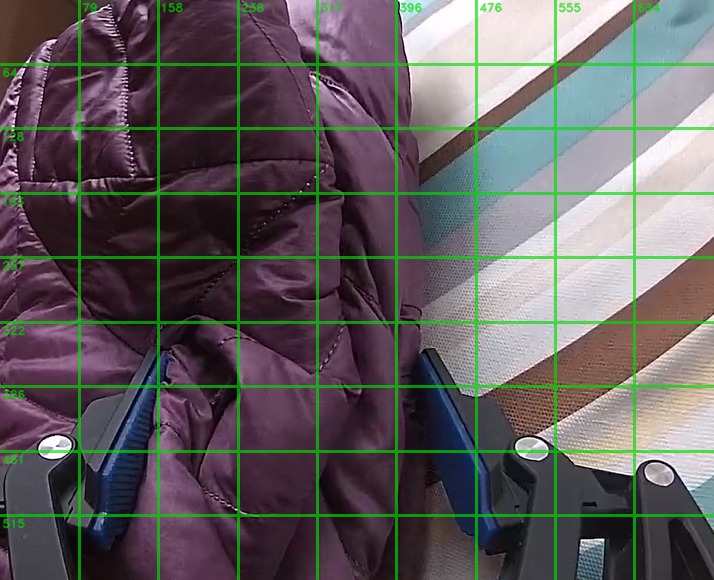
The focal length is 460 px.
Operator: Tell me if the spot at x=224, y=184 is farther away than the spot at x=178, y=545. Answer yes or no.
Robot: yes
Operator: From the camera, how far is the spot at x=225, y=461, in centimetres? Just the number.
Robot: 8.6
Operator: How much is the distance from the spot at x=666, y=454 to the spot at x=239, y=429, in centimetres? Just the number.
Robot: 9.7
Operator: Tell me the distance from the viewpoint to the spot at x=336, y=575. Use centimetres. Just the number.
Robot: 9.0
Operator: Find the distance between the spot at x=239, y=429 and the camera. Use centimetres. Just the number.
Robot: 8.7
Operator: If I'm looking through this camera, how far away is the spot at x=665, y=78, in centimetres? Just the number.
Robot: 10.6
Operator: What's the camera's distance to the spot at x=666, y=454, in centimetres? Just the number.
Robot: 8.6
